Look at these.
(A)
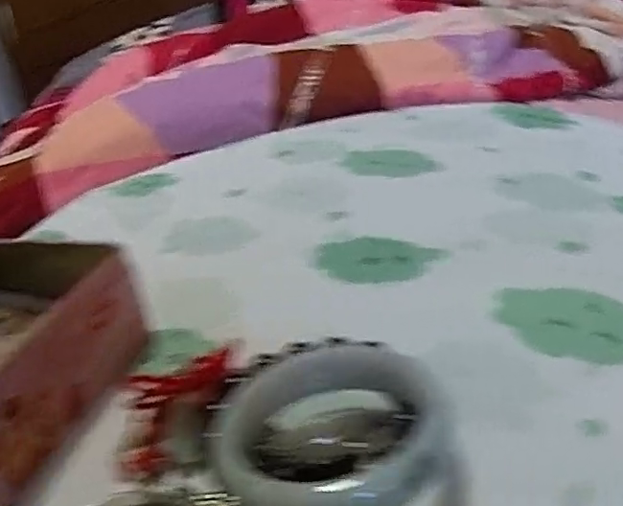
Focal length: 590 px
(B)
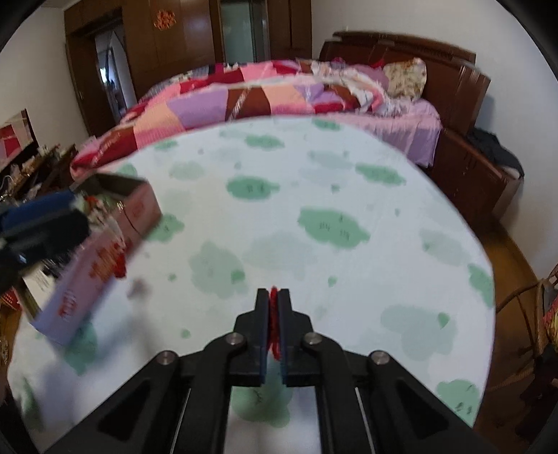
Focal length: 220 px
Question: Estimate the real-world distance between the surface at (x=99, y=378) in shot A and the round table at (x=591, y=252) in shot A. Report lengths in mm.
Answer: 236

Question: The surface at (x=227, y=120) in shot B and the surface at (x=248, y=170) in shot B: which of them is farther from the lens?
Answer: surface at (x=227, y=120) in shot B

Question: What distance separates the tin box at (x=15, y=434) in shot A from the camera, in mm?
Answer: 198

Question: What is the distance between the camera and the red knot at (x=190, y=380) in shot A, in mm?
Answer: 214

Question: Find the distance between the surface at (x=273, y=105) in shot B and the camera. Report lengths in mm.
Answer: 819

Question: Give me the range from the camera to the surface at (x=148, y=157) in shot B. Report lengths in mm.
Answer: 334

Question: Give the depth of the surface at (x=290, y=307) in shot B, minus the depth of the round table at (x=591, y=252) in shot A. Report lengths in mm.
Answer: -166

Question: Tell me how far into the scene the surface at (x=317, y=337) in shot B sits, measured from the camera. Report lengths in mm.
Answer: 76

